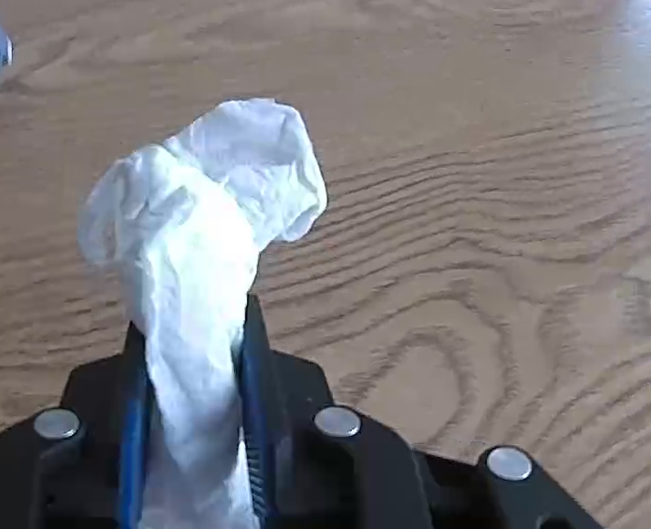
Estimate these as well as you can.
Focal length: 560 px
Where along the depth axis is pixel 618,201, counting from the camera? 21.8 centimeters
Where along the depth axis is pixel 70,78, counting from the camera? 23.8 centimeters
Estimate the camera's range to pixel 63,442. 7.2 centimeters
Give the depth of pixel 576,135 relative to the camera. 23.1 centimeters
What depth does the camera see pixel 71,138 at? 22.4 centimeters
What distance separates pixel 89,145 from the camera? 22.2 centimeters
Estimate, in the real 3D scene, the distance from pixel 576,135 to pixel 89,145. 21.7 centimeters
